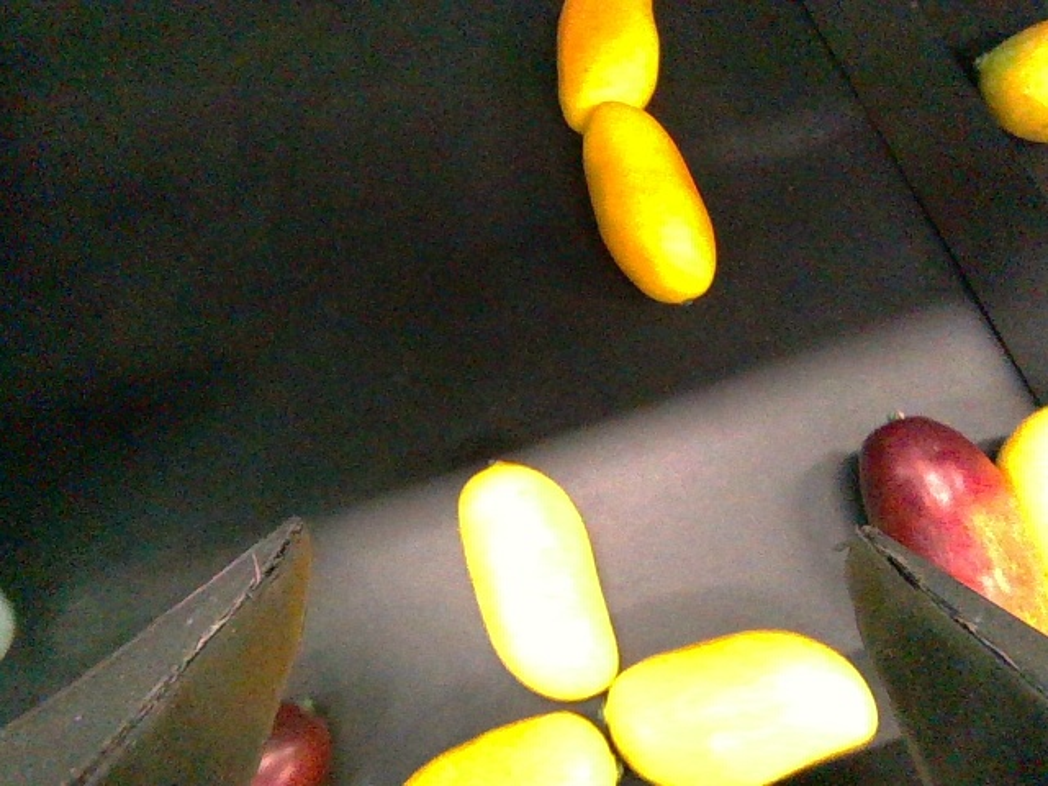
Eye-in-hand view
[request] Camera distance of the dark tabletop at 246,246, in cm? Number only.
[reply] 41
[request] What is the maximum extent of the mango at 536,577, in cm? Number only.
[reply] 11
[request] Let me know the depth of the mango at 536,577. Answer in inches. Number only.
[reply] 12
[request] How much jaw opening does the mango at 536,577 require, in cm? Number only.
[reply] 6
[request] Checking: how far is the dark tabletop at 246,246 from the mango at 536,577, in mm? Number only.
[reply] 281
